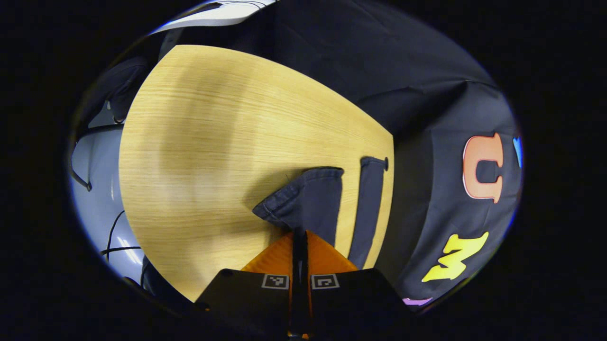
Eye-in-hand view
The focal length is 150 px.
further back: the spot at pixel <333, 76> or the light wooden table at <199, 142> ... The spot at pixel <333, 76>.
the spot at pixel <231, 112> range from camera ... 130 millimetres.
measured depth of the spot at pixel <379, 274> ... 58 millimetres.
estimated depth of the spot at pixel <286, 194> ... 170 millimetres.
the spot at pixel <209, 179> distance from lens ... 121 millimetres.
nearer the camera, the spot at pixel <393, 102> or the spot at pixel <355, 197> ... The spot at pixel <355, 197>.
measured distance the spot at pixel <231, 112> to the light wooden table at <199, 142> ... 47 millimetres.
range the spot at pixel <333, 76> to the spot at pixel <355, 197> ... 605 millimetres.
